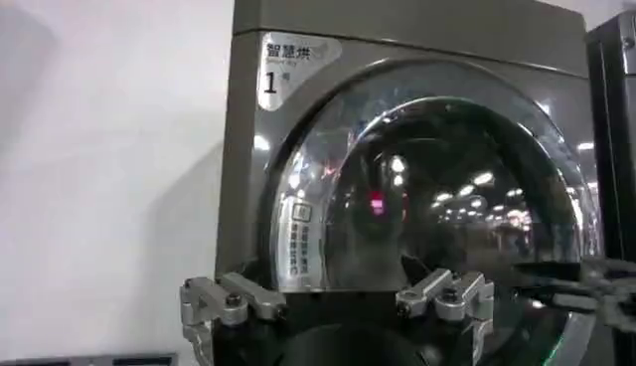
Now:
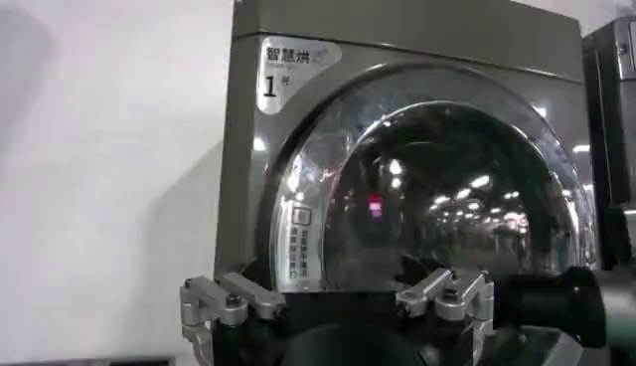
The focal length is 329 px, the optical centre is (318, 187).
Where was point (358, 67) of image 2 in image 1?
[359, 62]
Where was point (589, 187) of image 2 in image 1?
[594, 184]
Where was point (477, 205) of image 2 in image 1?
[480, 202]
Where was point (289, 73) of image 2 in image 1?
[290, 69]
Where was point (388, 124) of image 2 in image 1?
[388, 121]
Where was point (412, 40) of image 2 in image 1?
[414, 35]
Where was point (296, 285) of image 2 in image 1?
[297, 283]
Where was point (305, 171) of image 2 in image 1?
[306, 168]
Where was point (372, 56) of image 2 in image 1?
[373, 51]
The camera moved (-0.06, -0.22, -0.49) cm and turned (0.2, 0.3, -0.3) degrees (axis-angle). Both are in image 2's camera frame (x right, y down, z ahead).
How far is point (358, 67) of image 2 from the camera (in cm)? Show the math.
Match in image 1: (359, 62)
Lens distortion: small
With the camera's turn undone = (359, 62) rotated by (-0.2, -0.3, 0.3) degrees = (358, 64)
Disparity in y = 64 - 67 = -3 px, too small to triangulate
Estimated depth: about 52.1 cm
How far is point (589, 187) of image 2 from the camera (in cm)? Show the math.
Match in image 1: (594, 184)
Lens distortion: small
With the camera's turn undone = (594, 184) rotated by (-0.2, -0.3, 0.3) degrees = (591, 187)
Disparity in x = 591 - 589 = 2 px, too small to triangulate
Estimated depth: about 59.3 cm
